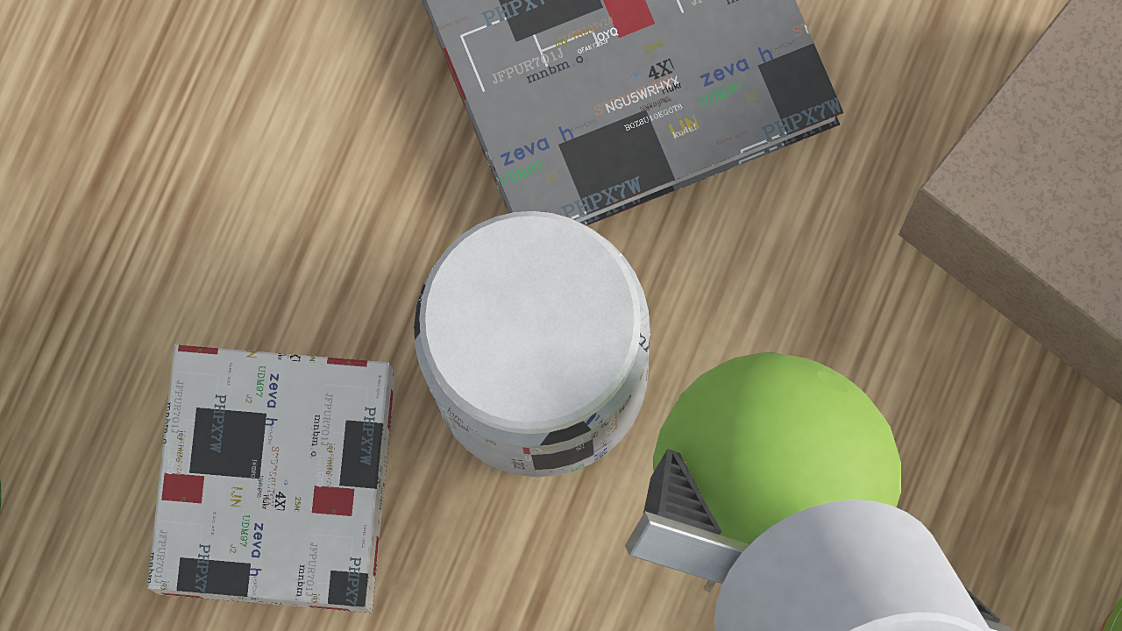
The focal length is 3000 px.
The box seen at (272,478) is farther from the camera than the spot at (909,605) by 7.8 inches.
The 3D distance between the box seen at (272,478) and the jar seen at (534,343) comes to 4.9 inches.
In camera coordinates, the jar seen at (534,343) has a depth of 36.7 inches.
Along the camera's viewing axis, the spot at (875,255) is 41.2 inches out.
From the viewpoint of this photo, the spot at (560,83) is 40.9 inches away.
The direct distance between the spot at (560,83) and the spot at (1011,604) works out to 9.3 inches.
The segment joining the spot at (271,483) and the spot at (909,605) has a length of 10.9 inches.
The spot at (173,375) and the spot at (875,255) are 9.7 inches apart.
